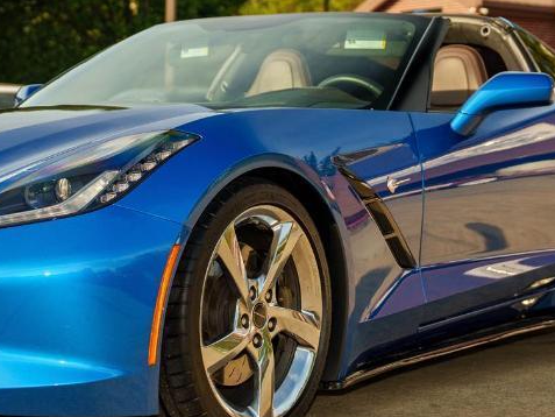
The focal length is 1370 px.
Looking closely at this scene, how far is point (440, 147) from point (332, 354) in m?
0.91

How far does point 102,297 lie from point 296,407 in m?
0.89

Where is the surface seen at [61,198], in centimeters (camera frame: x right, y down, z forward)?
(-59, -3, 371)

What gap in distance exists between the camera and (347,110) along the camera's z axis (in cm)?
460

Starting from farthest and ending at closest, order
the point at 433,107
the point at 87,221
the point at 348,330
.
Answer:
the point at 433,107, the point at 348,330, the point at 87,221

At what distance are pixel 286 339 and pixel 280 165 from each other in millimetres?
564

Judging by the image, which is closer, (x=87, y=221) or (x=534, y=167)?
(x=87, y=221)

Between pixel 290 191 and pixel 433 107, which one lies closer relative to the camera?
pixel 290 191

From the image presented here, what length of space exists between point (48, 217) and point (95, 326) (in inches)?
12.6

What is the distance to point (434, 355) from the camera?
4805 millimetres

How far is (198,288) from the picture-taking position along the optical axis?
3820mm

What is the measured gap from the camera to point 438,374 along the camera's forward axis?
5.51m

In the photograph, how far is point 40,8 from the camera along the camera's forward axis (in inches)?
1525

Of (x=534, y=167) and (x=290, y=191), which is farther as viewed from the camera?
(x=534, y=167)

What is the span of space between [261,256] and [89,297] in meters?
0.74

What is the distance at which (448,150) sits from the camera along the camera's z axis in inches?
192

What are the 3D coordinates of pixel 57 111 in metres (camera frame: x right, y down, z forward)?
(-0.75, -0.33, 4.66)

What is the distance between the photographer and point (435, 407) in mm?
4863

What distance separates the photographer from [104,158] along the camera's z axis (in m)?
3.84

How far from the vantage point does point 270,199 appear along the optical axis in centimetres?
408

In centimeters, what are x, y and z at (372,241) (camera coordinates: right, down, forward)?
(30, 10, 443)

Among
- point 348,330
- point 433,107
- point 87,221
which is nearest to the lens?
point 87,221

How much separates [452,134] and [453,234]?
37 cm
